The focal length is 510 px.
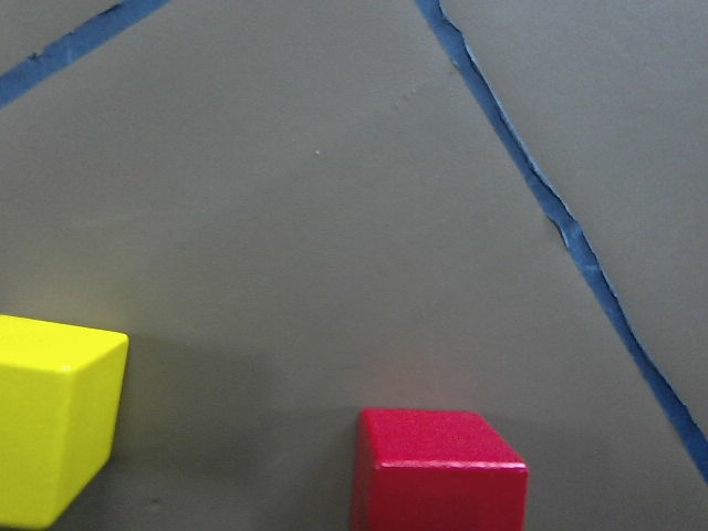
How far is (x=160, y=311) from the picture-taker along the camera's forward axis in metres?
0.194

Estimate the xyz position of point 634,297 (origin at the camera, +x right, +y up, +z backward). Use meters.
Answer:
(0.116, -0.012, -0.213)

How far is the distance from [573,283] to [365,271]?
0.085 meters

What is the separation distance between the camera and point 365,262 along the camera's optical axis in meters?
0.201

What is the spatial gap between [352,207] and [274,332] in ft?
0.187

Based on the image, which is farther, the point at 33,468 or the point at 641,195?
the point at 641,195

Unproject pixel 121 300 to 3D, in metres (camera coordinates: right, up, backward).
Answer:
(-0.087, -0.012, -0.193)

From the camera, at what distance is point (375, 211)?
20.1 cm

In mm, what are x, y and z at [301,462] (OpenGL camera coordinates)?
(-21, -77, -203)

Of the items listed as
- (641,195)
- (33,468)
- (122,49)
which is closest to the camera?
(33,468)

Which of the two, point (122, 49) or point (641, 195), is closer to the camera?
point (122, 49)

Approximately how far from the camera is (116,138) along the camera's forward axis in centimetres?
19.0

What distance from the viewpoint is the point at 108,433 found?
181 mm

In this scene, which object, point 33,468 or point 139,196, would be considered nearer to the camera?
point 33,468

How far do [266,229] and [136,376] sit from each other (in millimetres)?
74

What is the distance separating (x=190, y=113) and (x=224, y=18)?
38mm

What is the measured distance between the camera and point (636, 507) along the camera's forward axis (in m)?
0.217

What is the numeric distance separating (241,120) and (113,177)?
52mm

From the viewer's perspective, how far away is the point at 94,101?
0.189 meters

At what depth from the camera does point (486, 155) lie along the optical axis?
0.204 metres

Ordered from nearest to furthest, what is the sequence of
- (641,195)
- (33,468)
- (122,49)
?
(33,468) → (122,49) → (641,195)

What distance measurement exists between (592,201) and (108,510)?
0.225 m

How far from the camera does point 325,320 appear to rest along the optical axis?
20.1 centimetres
